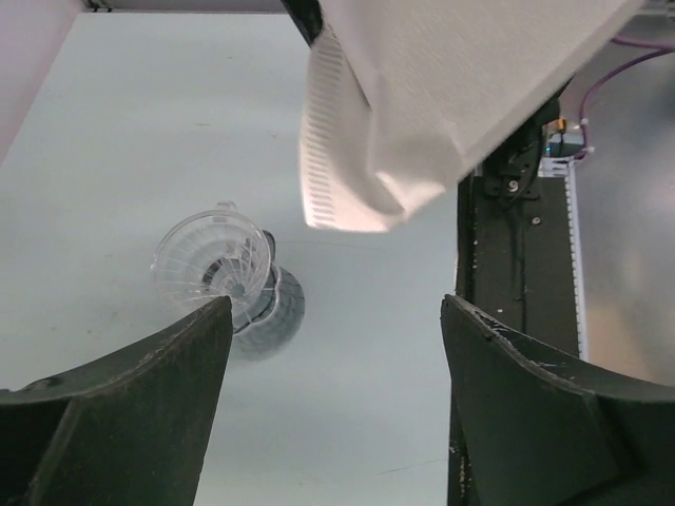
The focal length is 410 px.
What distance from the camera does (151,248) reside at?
0.564 m

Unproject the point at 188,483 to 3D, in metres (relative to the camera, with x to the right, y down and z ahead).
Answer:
(-0.040, 0.059, 0.106)

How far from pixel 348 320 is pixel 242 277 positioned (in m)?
0.154

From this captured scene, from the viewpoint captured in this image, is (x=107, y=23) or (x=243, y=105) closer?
(x=243, y=105)

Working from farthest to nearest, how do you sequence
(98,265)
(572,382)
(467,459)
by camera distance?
(98,265), (467,459), (572,382)

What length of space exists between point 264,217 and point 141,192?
7.60 inches

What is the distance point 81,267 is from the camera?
0.561 metres

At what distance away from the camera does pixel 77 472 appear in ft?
0.210

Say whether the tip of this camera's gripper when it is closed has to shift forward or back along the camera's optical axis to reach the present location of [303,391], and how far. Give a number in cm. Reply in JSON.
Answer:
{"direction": "forward", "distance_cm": 32.7}

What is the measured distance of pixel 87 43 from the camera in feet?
2.399

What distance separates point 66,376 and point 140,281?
0.512 metres

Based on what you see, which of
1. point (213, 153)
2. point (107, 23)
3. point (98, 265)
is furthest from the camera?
point (107, 23)

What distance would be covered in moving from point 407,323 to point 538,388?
426 mm

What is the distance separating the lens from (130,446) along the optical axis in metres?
0.077

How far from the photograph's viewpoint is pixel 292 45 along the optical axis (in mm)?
687

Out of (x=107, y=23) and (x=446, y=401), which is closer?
(x=446, y=401)

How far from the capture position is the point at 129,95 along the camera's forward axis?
0.676 metres

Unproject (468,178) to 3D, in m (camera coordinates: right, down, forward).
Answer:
(0.177, -0.107, 0.569)

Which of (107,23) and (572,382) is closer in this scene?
(572,382)

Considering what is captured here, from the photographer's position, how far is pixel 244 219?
373 millimetres

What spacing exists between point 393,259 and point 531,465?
451 mm

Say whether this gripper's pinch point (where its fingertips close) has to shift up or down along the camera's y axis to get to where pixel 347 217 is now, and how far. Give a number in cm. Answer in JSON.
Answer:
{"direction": "up", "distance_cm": 2.8}

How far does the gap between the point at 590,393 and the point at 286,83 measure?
67.4 cm

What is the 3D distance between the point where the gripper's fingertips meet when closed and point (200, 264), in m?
0.284

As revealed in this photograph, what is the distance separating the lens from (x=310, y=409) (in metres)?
0.469

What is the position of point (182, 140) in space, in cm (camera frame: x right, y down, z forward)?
(-24.3, -17.7, 63.0)

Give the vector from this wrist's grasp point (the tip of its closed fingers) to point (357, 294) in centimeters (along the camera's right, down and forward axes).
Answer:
(2.2, 3.0, 36.6)
